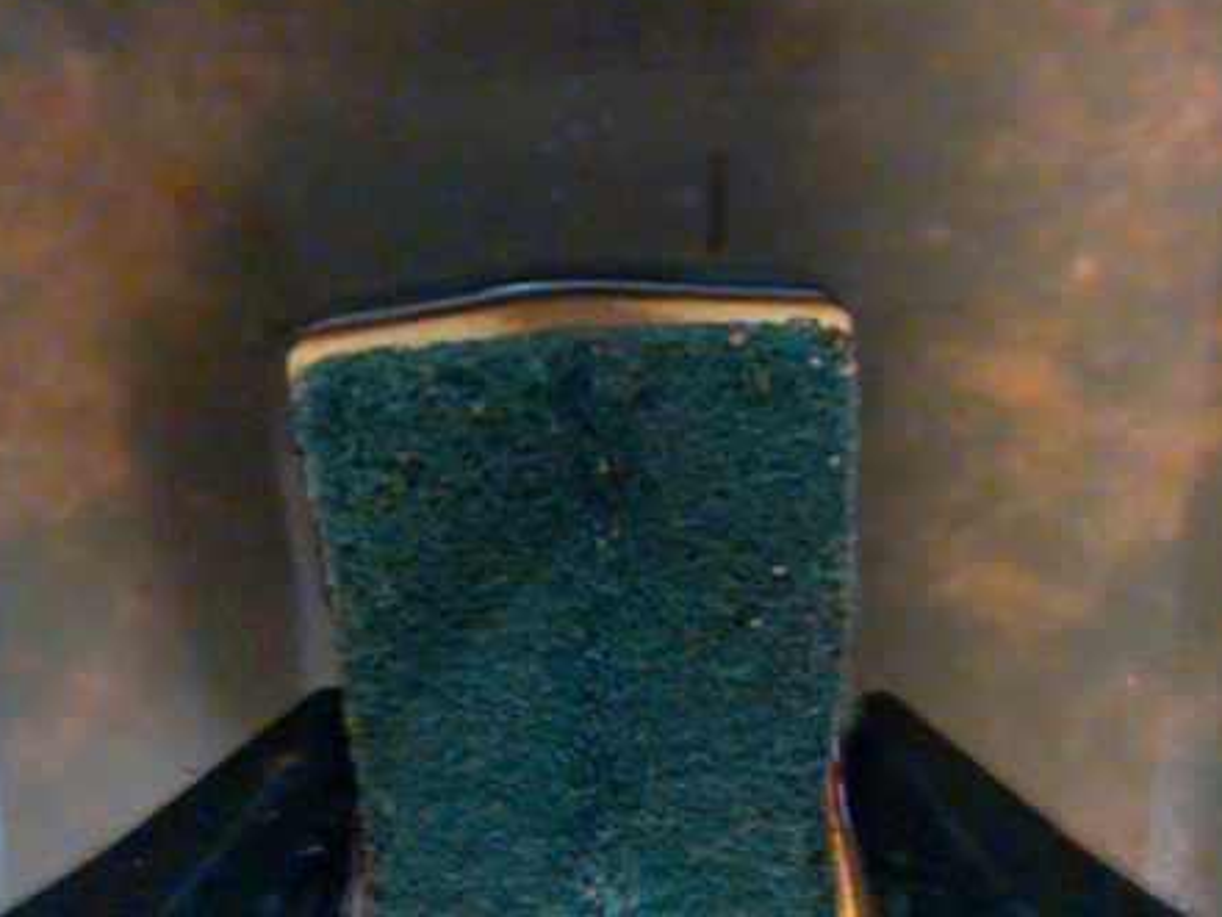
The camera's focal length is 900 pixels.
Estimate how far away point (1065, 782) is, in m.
0.113
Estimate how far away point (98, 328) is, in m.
0.099
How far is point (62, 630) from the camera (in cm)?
10.2
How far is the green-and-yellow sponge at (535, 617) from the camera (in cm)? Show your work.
Actual size ≈ 4.4 cm
Opposite edges: (339, 617), (846, 617)
Size in pixels = 846 − 339 = 507 px
Depth = focal length × actual size / size in pixels = 900 × 4.4 / 507 = 7.8 cm
